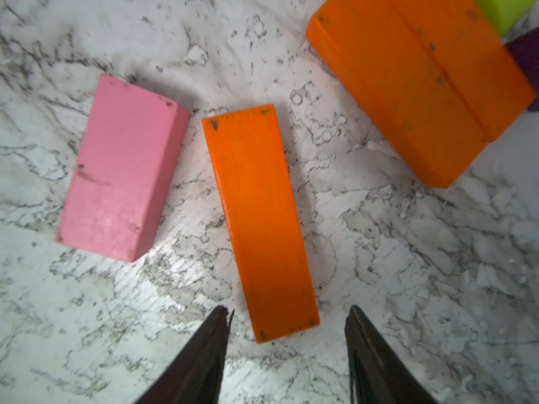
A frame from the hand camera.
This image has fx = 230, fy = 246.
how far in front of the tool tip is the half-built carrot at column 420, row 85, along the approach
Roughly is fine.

It's 4 cm.

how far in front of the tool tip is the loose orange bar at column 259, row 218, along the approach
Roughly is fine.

It's 2 cm.

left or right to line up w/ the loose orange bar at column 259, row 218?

The loose orange bar at column 259, row 218? left.

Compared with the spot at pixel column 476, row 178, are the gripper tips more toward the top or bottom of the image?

The gripper tips are nearer the bottom of the image than the spot at pixel column 476, row 178.

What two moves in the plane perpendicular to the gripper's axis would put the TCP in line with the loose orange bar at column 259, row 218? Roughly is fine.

It's 1 cm left and 4 cm up in the gripper's frame.

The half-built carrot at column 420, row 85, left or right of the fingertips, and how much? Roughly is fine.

5 cm right, approximately.

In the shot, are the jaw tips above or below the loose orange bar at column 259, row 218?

The jaw tips appear below the loose orange bar at column 259, row 218 in the shot.

